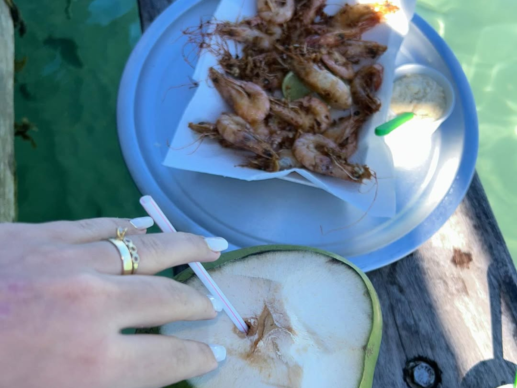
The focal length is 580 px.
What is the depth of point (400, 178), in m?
0.447
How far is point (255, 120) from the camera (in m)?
0.464
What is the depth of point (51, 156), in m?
0.581
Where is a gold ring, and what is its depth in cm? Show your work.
Position in the image: (126, 251)
Opposite edges: (118, 227), (133, 273)
Span in pixels = √((133 - 118)² + (273 - 227)²) = 48 px
Actual span ≈ 2.3 cm
Distance from the camera = focal length × actual span / span in pixels = 580 × 2.3 / 48 = 27.8 cm
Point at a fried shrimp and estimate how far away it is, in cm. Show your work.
Position in the image: (326, 158)
Opposite edges: (294, 142), (368, 179)
Span in pixels = √((368 - 294)² + (179 - 142)²) = 83 px
Actual span ≈ 6.2 cm
Distance from the camera = focal length × actual span / span in pixels = 580 × 6.2 / 83 = 43.3 cm
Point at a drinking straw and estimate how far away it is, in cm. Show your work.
Position in the image: (194, 264)
Opposite edges: (143, 196), (246, 332)
Span in pixels = √((246 - 143)² + (332 - 196)²) = 171 px
Actual span ≈ 9.2 cm
Distance from the camera = focal length × actual span / span in pixels = 580 × 9.2 / 171 = 31.2 cm
